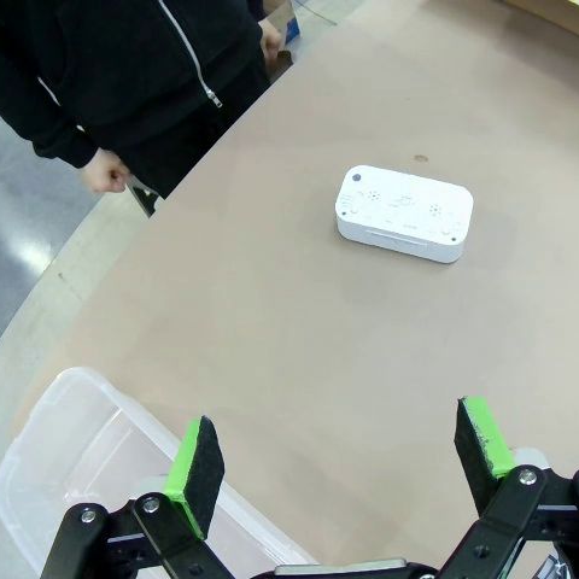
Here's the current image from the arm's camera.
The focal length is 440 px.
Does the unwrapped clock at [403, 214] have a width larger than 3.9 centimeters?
Yep.
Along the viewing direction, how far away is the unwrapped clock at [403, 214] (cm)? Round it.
The camera is 42 centimeters from the unwrapped clock at [403, 214].
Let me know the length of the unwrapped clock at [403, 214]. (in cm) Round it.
I make the unwrapped clock at [403, 214] about 14 centimeters.
